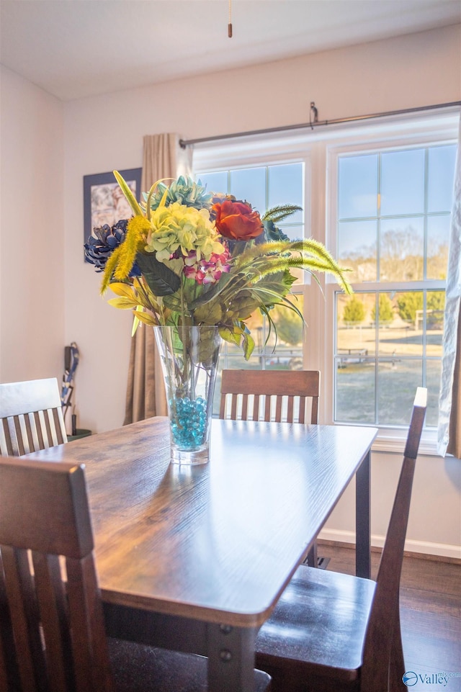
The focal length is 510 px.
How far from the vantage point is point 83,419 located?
138 inches

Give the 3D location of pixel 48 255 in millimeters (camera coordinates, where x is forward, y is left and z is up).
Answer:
(3377, 1204, 596)

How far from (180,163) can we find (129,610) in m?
2.78

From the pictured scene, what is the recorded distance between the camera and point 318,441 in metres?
1.62

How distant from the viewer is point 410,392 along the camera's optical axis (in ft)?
9.47

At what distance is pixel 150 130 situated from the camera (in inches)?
128

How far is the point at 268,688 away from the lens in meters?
0.92

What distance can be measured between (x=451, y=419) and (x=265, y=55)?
224 cm

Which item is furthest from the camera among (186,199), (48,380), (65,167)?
(65,167)

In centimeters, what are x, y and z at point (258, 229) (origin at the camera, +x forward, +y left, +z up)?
(120, -7, 27)

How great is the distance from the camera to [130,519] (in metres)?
0.92

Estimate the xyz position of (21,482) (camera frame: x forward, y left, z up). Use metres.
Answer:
(0.57, 0.23, -0.15)

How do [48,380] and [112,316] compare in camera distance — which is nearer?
[48,380]

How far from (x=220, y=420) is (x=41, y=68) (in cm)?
247

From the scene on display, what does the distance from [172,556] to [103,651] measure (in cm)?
18

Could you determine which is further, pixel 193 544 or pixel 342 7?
pixel 342 7

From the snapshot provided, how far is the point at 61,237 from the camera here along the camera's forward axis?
11.5 feet

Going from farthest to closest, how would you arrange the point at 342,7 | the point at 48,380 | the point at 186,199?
the point at 342,7
the point at 48,380
the point at 186,199

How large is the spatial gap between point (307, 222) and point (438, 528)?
1.84 meters

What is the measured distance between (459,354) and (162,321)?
1.85 metres

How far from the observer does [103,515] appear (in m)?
0.94

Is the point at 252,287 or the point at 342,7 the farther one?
the point at 342,7

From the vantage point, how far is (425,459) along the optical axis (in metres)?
2.74
